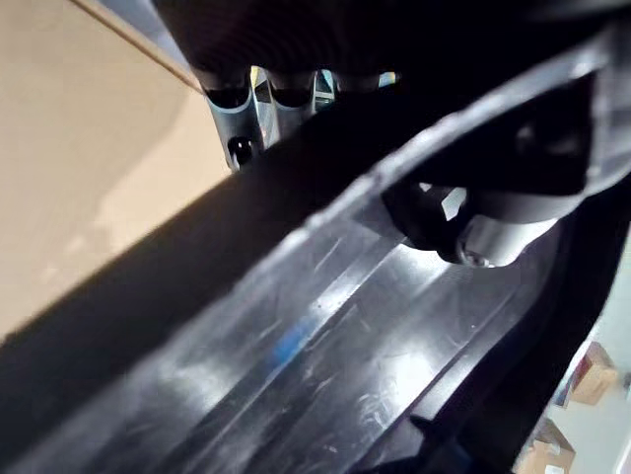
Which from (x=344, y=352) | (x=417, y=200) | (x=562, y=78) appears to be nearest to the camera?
(x=562, y=78)

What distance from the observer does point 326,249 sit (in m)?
0.103

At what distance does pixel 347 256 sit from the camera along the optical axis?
104 millimetres

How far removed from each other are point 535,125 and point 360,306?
84mm

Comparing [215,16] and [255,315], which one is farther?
[255,315]

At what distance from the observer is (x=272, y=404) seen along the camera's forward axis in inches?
4.60

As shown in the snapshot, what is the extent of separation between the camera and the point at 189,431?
8.7 centimetres

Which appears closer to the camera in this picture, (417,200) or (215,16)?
(215,16)

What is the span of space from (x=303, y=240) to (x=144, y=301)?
33 millimetres

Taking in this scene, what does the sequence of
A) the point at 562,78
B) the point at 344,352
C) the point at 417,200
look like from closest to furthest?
1. the point at 562,78
2. the point at 417,200
3. the point at 344,352

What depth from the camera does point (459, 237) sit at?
86mm

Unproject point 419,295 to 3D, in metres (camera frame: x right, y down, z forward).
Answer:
(0.047, 0.020, 0.150)

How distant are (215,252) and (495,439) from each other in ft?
0.638

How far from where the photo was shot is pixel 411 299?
0.148 metres

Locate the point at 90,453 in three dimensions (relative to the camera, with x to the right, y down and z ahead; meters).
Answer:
(-0.046, 0.039, 0.060)

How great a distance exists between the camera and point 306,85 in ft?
0.265

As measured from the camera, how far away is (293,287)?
9.7 centimetres

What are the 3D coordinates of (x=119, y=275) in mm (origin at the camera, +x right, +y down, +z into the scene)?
(-42, 4, 64)

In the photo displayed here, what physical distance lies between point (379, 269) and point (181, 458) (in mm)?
98

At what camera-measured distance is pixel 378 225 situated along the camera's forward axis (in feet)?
0.335

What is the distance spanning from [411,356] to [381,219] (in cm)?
9.5

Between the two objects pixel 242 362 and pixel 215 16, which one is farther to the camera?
pixel 242 362
